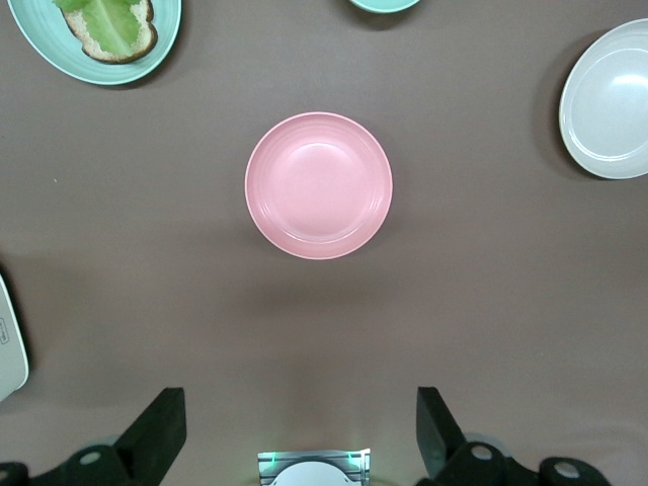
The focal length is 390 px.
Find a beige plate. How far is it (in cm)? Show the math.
Position in the image: (611, 100)
Edge pixels: (602, 35), (602, 177)
Apparent size = 177 − 35 = 142 px
Real size ≈ 17.7 cm
Depth = focal length × real size ÷ apparent size = 390 × 17.7 ÷ 142 = 48.6 cm
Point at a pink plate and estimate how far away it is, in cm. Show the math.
Position in the image: (318, 184)
Edge pixels: (244, 185), (392, 185)
Apparent size = 392 − 244 = 148 px
Real size ≈ 19.8 cm
Depth = focal length × real size ÷ apparent size = 390 × 19.8 ÷ 148 = 52.2 cm
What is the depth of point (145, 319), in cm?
59.9
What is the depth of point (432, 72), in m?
0.51
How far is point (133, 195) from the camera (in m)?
0.55
